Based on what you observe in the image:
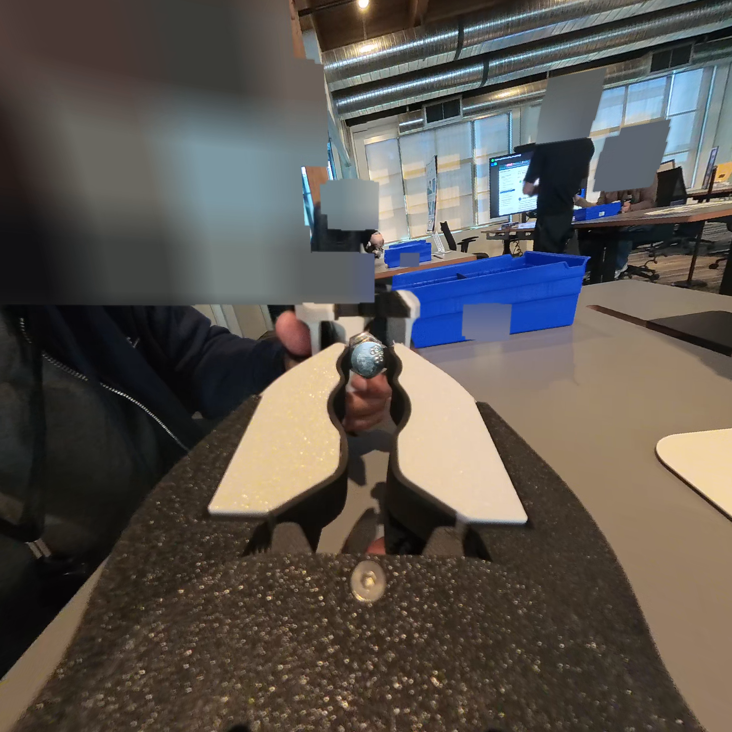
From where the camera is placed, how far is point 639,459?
8.83 inches

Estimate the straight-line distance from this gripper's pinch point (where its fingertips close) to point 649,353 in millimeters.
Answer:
401

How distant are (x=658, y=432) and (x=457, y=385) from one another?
0.253 meters

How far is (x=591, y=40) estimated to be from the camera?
3826 mm

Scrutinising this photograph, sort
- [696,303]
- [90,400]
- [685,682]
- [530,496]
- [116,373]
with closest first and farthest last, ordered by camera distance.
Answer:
[530,496] < [685,682] < [90,400] < [116,373] < [696,303]

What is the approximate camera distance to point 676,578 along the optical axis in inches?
6.02

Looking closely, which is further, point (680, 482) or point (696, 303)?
point (696, 303)

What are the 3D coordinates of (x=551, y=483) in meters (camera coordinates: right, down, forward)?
(0.043, 0.027, 0.072)

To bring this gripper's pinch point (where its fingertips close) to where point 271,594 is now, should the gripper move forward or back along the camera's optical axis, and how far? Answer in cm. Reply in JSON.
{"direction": "back", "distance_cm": 9.6}

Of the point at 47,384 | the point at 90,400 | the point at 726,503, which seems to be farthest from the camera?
the point at 90,400

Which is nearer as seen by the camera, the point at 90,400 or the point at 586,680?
the point at 586,680

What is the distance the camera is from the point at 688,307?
478mm

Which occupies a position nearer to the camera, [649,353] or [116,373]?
[116,373]

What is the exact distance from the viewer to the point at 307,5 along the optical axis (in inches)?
121.44

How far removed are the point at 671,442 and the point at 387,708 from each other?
0.970 feet

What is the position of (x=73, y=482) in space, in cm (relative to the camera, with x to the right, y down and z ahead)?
(-22.8, 9.1, 23.9)

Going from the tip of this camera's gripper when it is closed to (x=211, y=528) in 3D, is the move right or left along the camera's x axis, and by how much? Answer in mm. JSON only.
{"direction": "left", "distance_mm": 31}

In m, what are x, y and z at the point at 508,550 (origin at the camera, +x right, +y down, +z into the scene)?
(0.027, 0.035, 0.059)

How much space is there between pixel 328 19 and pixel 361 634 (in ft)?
16.977

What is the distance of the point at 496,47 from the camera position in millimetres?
3680

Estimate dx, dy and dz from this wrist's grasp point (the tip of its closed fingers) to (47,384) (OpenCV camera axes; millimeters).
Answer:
(-245, 23, 91)

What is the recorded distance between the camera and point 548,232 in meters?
2.237

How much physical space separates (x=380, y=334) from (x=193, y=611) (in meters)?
0.195

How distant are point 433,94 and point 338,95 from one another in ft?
4.471

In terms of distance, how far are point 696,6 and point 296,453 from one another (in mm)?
6749

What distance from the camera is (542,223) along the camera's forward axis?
2.212 m

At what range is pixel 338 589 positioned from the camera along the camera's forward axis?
0.160ft
